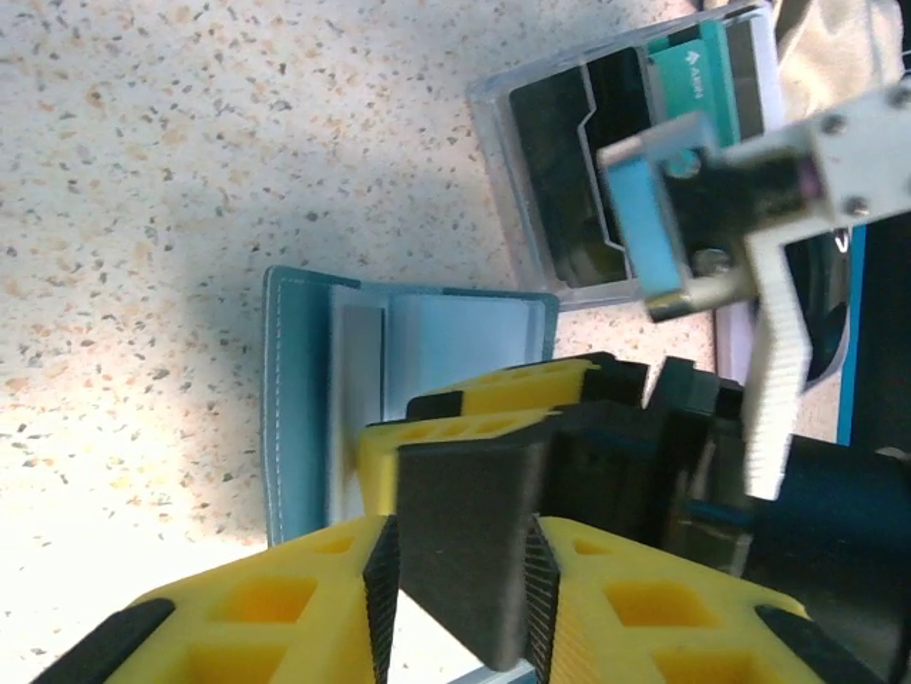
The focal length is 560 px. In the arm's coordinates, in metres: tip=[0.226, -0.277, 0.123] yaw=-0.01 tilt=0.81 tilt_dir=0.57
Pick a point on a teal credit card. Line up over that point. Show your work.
Teal credit card: pixel (693, 67)
Going straight down, the gripper lands at: (269, 446)
Error right in the picture ≈ 0.168 m
Error up in the picture ≈ 0.139 m
Picture right, in the arm's axes = (cos(yaw), sin(yaw)) = (cos(-0.01), sin(-0.01)) = (1.000, -0.010)
Picture up, in the arm's axes = (-sin(yaw), cos(yaw)) = (0.010, 1.000)
Move = error right · picture right + error up · picture up = 0.168 · (1.000, -0.010) + 0.139 · (0.010, 1.000) = (0.169, 0.137) m
Target = tip + move = (0.226, -0.277) + (0.169, 0.137) = (0.395, -0.140) m
Length of the move = √(0.169² + 0.137²) = 0.218 m
Lined up already (within 0.02 m)? 0.218 ≥ 0.02, so no
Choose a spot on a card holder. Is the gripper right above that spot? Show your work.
Card holder: pixel (356, 348)
Going straight down, the gripper lands at: (269, 446)
Error right in the picture ≈ 0.033 m
Error up in the picture ≈ 0.026 m
Picture right, in the arm's axes = (cos(yaw), sin(yaw)) = (cos(-0.01), sin(-0.01)) = (1.000, -0.010)
Picture up, in the arm's axes = (-sin(yaw), cos(yaw)) = (0.010, 1.000)
Move = error right · picture right + error up · picture up = 0.033 · (1.000, -0.010) + 0.026 · (0.010, 1.000) = (0.033, 0.026) m
Target = tip + move = (0.226, -0.277) + (0.033, 0.026) = (0.259, -0.251) m
Length of the move = √(0.033² + 0.026²) = 0.042 m
Lined up (within 0.02 m)? 0.042 ≥ 0.02, so no
